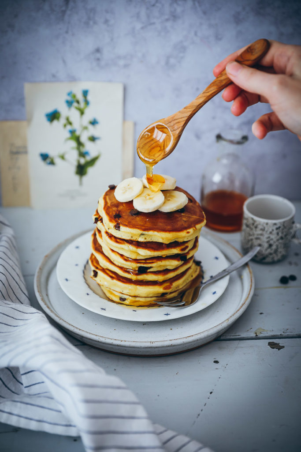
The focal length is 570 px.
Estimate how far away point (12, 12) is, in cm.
69.0
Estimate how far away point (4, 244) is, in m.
0.631
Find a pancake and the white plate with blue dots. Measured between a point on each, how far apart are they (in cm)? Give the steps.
Pancake: pixel (145, 250), depth ≈ 56.3 cm
White plate with blue dots: pixel (109, 308), depth ≈ 58.4 cm
Offset in the image plane ≈ 7.0 cm
Depth offset = 58.4 - 56.3 = 2.1 cm
Straight-line distance = √(offset in the image plane² + depth offset²) = √(7.0² + 2.1²) = 7.3 cm
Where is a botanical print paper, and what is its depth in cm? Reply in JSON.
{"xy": [73, 141], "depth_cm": 78.4}
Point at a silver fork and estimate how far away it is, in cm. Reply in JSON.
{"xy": [196, 289], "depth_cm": 61.1}
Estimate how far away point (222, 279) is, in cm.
62.9
